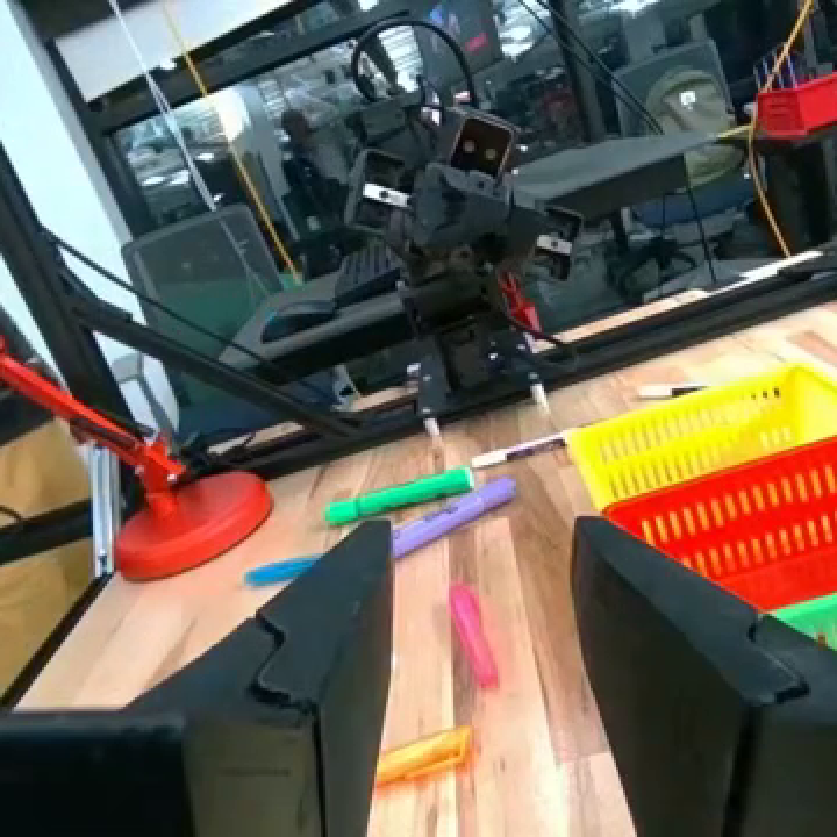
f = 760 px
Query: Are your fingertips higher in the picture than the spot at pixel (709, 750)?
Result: yes
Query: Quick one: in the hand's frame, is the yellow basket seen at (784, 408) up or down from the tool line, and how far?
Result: down: 10 cm
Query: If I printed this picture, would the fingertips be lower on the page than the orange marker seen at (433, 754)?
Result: no
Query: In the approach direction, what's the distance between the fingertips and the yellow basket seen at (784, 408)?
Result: 34 cm
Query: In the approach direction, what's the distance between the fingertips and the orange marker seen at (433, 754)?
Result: 17 cm
